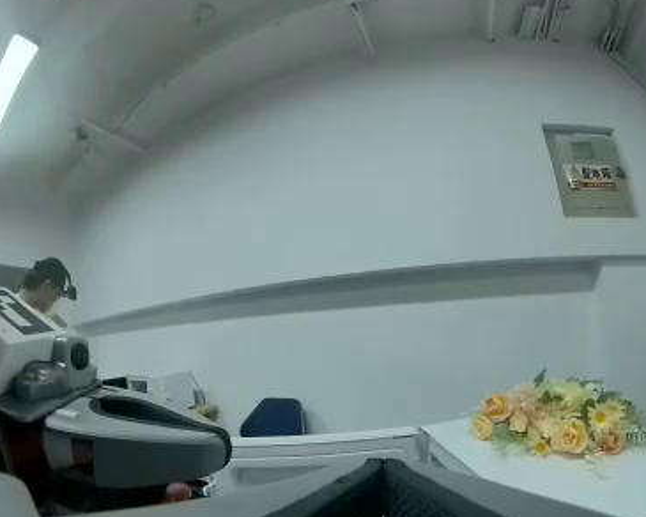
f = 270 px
Work out how far the spot at (211, 222) is from the camera's viewpoint. In m, please. A rough figure will do.
Answer:
1.9m
Is the spot at (294, 100) nearer to the point the photo was taken from than the spot at (487, 293)? Write 1 for yes and 0 for no.
Answer:
0
Tell me the distance between the camera and the spot at (551, 163). In m, please. A rough figure will do.
Answer:
1.1m
Report the depth value at the spot at (384, 284). In m, please. A rough figure will do.
Answer:
1.4m
Kindly provide the distance between the spot at (384, 284) and the spot at (379, 87). In m, please. A rough figure will do.
Answer:
1.2m
Is the spot at (379, 87) located more distant from the camera compared to the spot at (149, 408)? Write 1 for yes and 0 for no.
Answer:
1
